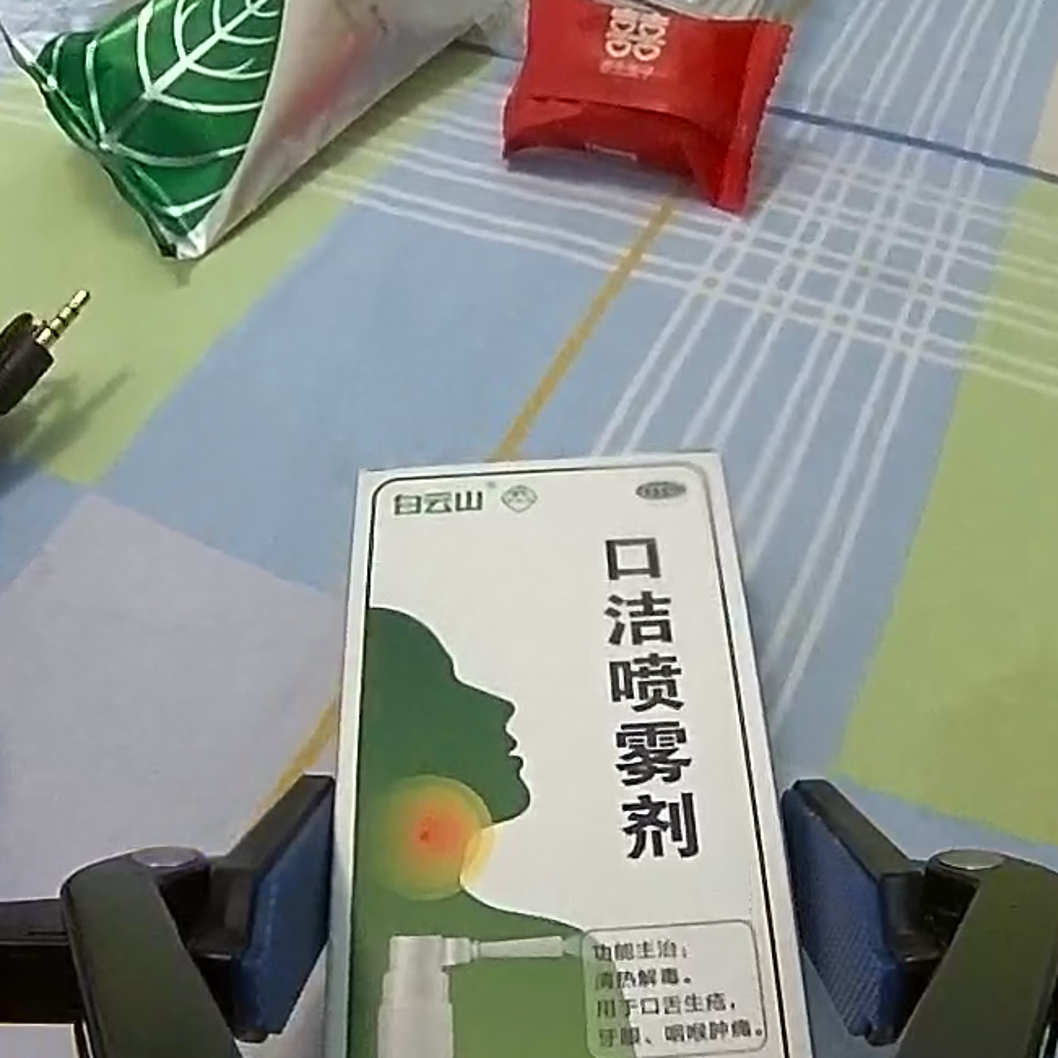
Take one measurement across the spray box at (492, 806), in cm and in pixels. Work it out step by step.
True size ≈ 4.7 cm
Endpoints: (338, 806), (776, 806)
Apparent size = 776 − 338 = 438 px
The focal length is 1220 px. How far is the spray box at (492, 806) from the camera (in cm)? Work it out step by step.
Depth = focal length × true size / apparent size = 1220 × 4.7 / 438 = 13.1 cm
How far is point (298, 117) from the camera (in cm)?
27.4
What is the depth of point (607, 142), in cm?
27.0
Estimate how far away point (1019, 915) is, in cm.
8.5
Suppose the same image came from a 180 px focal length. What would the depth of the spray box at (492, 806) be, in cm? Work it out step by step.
Depth = focal length × true size / apparent size = 180 × 4.7 / 438 = 1.9 cm
